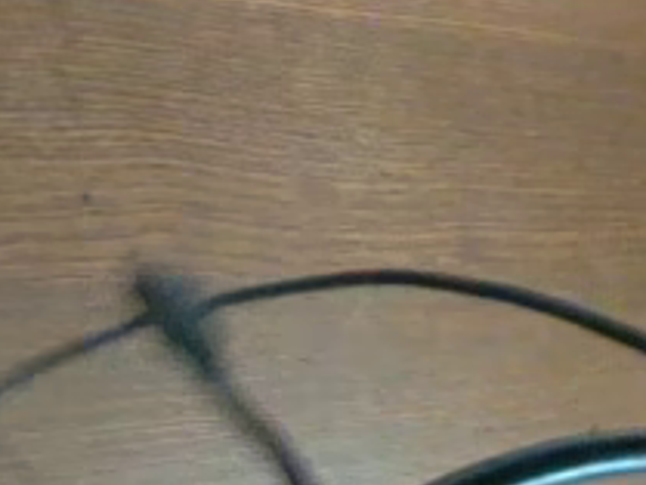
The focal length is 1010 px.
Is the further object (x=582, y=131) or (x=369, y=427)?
(x=582, y=131)

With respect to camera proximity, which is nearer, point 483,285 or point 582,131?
point 483,285

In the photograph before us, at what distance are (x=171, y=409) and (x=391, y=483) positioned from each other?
0.114m

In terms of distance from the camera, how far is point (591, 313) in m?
0.520

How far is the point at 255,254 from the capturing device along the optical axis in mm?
401

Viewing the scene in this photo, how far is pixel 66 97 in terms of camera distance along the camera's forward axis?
357 mm

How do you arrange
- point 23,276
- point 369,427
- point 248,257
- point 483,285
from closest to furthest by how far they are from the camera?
point 23,276 < point 248,257 < point 369,427 < point 483,285

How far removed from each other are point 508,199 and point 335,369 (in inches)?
5.05

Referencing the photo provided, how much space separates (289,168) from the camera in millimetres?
415

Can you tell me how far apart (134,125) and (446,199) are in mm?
157

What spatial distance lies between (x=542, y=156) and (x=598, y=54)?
6.8cm

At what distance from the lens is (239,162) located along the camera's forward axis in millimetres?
400

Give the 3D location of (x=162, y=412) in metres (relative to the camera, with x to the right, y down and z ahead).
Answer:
(-0.061, 0.064, 0.370)

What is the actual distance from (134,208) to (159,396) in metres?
0.071

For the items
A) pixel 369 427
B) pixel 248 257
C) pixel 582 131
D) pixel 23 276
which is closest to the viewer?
pixel 23 276

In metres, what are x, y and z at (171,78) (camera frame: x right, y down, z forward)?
(-0.058, -0.062, 0.384)

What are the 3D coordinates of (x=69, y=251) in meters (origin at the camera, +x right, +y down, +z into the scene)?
(-0.091, 0.003, 0.353)

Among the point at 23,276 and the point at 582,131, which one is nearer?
the point at 23,276

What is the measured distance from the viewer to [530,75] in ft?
1.656

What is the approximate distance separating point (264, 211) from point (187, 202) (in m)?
0.036

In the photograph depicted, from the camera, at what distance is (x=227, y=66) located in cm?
40.0

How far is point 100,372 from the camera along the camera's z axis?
0.356 metres

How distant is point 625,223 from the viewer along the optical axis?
541 millimetres
